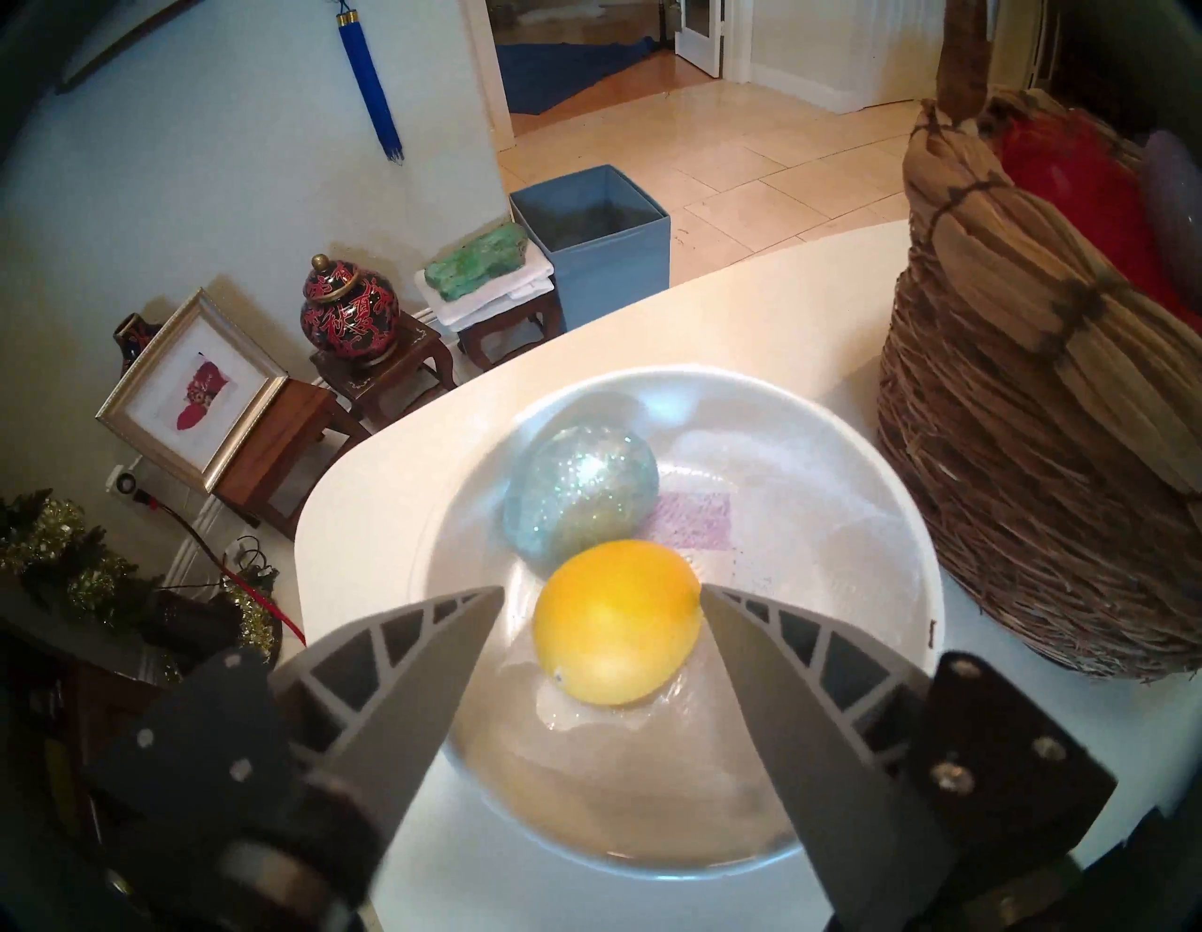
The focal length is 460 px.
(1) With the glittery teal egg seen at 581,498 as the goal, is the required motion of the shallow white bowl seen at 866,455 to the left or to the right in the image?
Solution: Left.
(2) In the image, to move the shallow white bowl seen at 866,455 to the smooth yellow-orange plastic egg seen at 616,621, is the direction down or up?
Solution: Down.
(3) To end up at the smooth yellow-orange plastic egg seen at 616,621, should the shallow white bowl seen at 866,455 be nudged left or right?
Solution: Left.
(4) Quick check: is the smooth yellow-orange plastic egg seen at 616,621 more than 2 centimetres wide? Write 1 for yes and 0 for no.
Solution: 1
